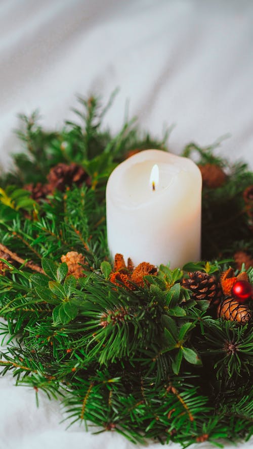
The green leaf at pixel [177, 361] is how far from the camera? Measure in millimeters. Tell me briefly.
Roughly 534 millimetres.

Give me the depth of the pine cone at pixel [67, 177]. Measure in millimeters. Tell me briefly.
The pine cone at pixel [67, 177] sits about 706 millimetres away.

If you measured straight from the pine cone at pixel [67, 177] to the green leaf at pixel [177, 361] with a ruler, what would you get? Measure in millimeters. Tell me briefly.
Roughly 233 millimetres in a straight line.

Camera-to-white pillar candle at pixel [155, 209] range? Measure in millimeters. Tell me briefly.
Somewhere near 593 millimetres.

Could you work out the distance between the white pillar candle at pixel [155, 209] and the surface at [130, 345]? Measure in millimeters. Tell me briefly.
About 109 millimetres, straight-line.

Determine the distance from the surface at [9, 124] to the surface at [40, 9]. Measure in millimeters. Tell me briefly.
Straight line: 150 millimetres.

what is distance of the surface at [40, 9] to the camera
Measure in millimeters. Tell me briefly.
The surface at [40, 9] sits about 926 millimetres away.

